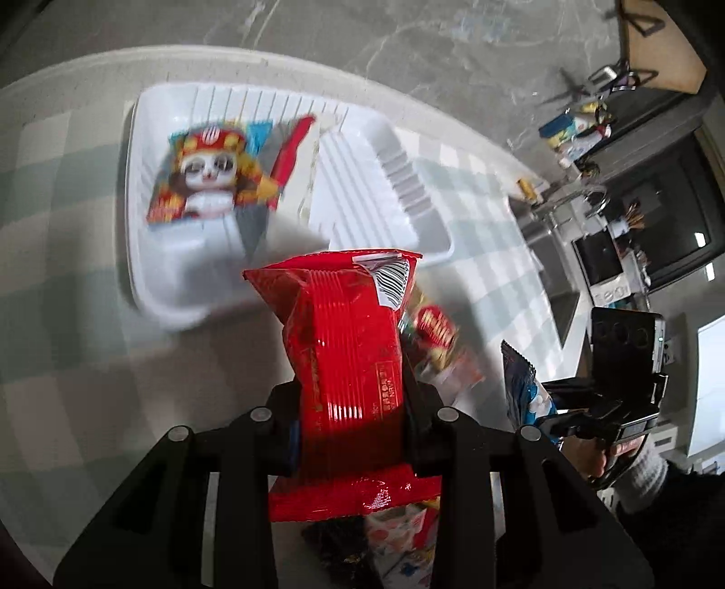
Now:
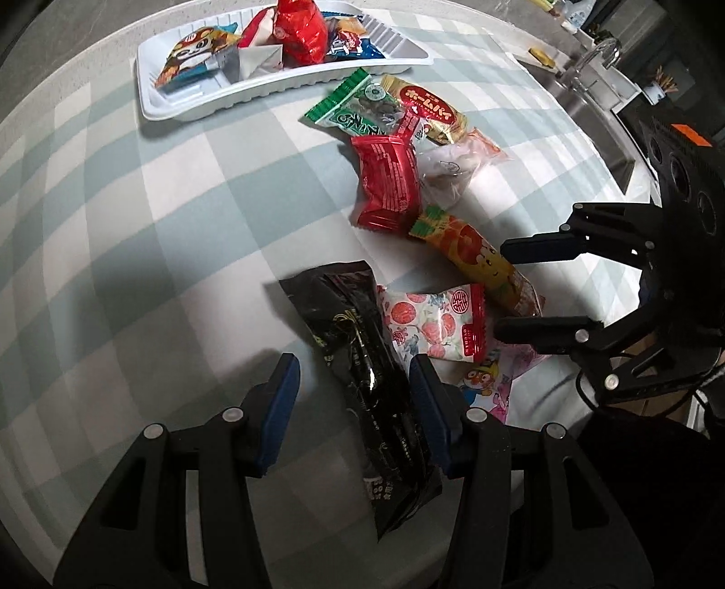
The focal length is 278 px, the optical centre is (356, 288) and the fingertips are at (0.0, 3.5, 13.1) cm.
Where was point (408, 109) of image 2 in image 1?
[420, 338]
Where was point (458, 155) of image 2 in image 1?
[445, 380]
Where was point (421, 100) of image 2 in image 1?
[433, 325]
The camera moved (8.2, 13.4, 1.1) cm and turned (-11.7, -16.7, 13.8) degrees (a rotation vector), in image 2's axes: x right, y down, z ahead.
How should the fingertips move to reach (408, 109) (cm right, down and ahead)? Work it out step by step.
Same point in image 1: (420, 338)
Lens distortion: too large to triangulate
Depth by eye ≈ 20.6 cm
Right of the camera ≈ 4.6 cm
Down from the camera ≈ -15.8 cm
Offset = (right, down, depth) - fingertips = (4.6, -15.8, 20.6) - (0.0, 3.5, 13.1) = (4.6, -19.3, 7.5) cm
Between the fingers? no
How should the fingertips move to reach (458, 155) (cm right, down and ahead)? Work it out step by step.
Same point in image 1: (445, 380)
Lens distortion: too large to triangulate
Depth by eye ≈ 21.4 cm
Right of the camera ≈ 9.0 cm
Down from the camera ≈ -11.8 cm
Offset = (right, down, depth) - fingertips = (9.0, -11.8, 21.4) - (0.0, 3.5, 13.1) = (9.0, -15.3, 8.3) cm
Between the fingers? no
